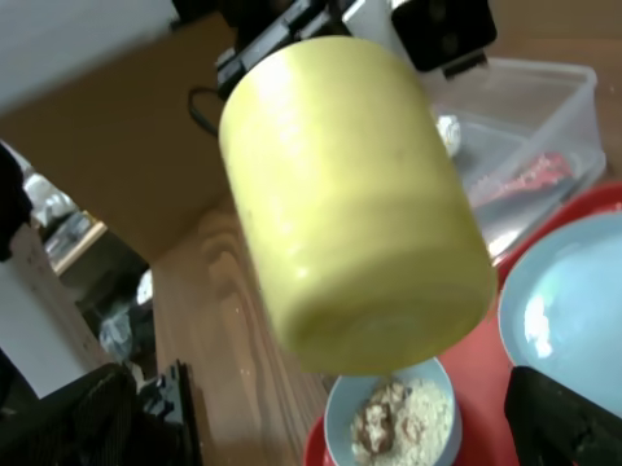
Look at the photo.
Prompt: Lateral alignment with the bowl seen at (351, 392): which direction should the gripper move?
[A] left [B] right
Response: [B] right

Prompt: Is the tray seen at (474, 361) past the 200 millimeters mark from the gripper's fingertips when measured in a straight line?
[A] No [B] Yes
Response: [B] Yes

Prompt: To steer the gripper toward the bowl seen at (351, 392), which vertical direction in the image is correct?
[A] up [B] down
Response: [B] down

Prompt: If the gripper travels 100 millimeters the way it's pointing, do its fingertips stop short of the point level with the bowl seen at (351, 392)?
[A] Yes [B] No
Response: [A] Yes

